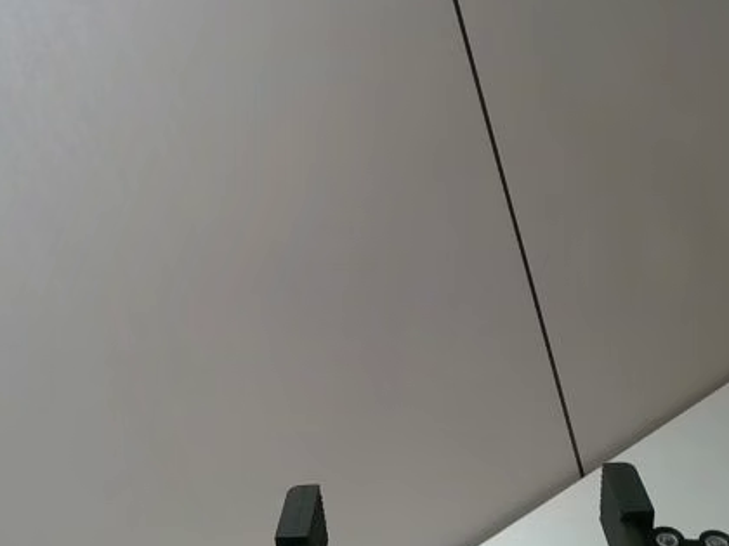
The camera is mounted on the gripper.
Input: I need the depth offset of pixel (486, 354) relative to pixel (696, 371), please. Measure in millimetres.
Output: -93 millimetres.
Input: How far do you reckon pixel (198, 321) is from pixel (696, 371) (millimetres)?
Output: 471 millimetres.
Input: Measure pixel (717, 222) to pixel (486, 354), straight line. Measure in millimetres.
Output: 272 millimetres.
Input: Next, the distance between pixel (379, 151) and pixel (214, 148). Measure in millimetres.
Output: 113 millimetres.
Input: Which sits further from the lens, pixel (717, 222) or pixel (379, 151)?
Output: Pixel (717, 222).
